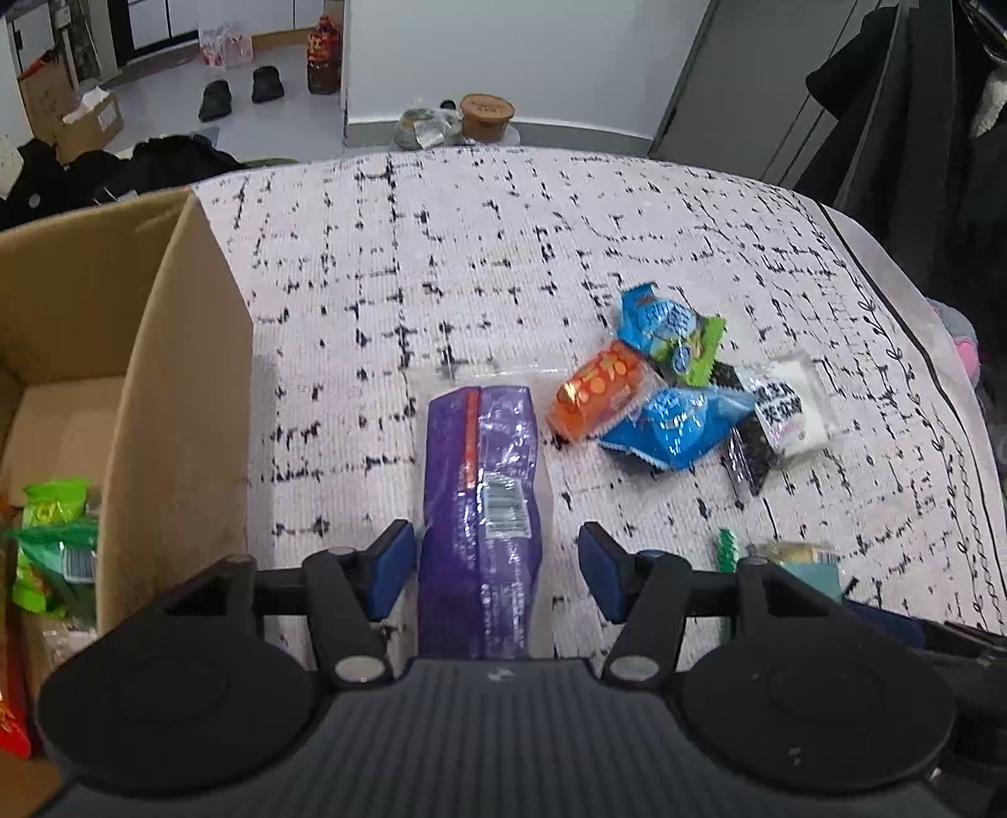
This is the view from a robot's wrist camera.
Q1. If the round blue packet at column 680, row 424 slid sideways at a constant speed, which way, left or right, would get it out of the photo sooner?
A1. right

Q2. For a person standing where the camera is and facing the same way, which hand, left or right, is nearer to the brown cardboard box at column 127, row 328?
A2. left

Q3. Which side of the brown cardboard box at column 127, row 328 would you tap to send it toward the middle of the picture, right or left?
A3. left

